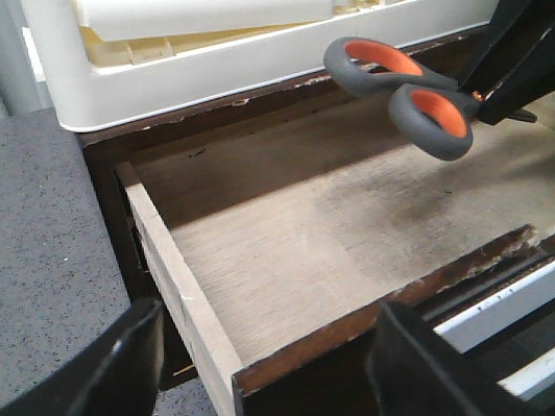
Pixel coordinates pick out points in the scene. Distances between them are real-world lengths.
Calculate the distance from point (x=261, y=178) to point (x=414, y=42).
13.7cm
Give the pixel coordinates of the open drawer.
(x=352, y=221)
